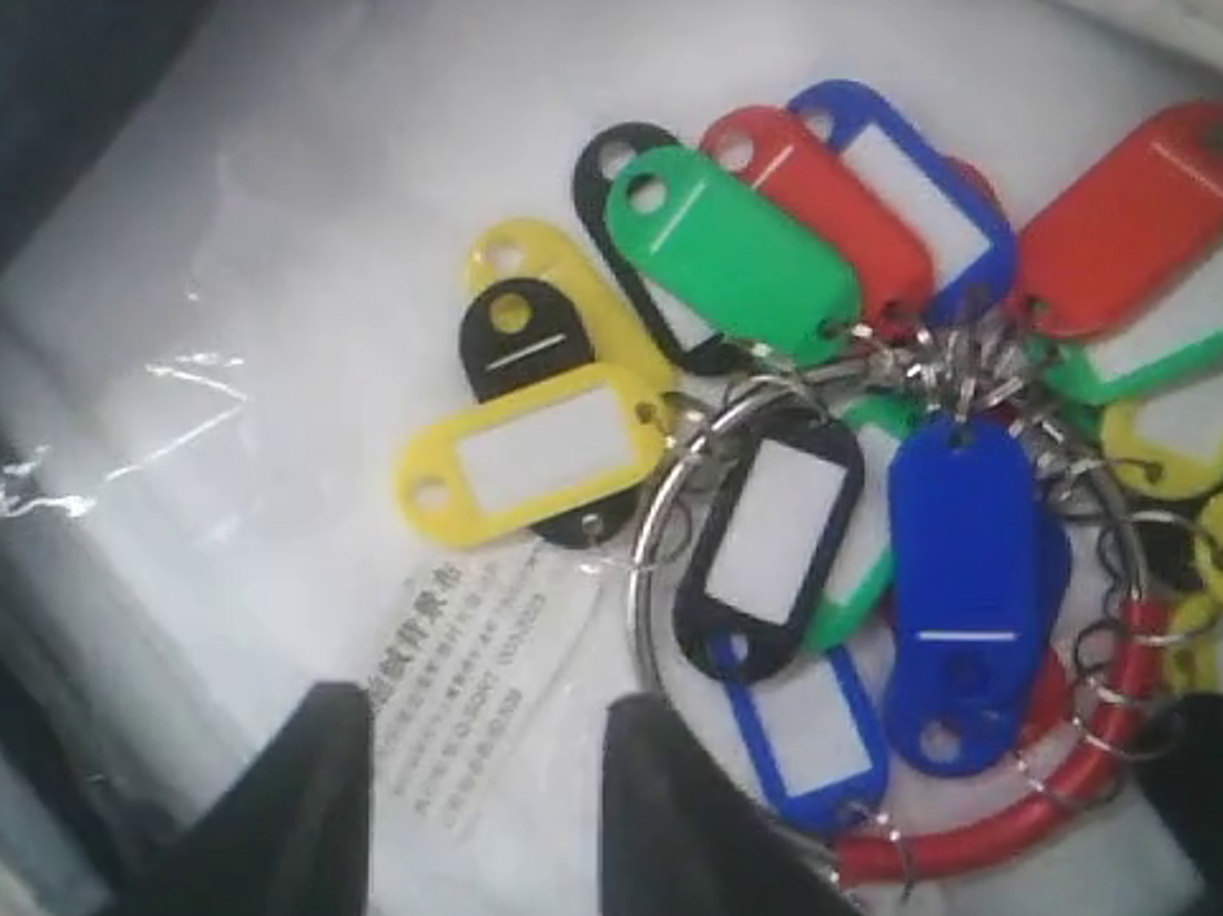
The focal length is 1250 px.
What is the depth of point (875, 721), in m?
0.217
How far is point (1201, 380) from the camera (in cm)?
21.5
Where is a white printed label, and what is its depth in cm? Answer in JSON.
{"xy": [484, 634], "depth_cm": 21.9}
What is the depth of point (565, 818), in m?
0.216
